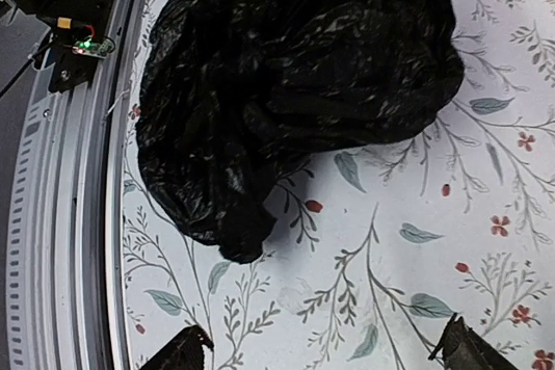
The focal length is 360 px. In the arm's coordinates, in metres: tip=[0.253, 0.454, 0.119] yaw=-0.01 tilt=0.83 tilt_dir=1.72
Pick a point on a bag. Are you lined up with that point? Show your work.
Bag: at (296, 53)
Spot straight below the gripper: (355, 319)
Gap right in the image ≈ -0.012 m
Gap up in the image ≈ 0.117 m
Image right, in the arm's axes = (cos(yaw), sin(yaw)) = (cos(-0.01), sin(-0.01)) = (1.000, -0.010)
Image up, in the arm's axes = (-sin(yaw), cos(yaw)) = (0.010, 1.000)
Move = gap right · image right + gap up · image up = -0.012 · (1.000, -0.010) + 0.117 · (0.010, 1.000) = (-0.011, 0.117) m
Target = tip + move = (0.253, 0.454) + (-0.011, 0.117) = (0.242, 0.571) m
Distance to move = √((-0.011)² + 0.117²) = 0.118 m
Lined up (within 0.02 m)? 0.118 ≥ 0.02, so no
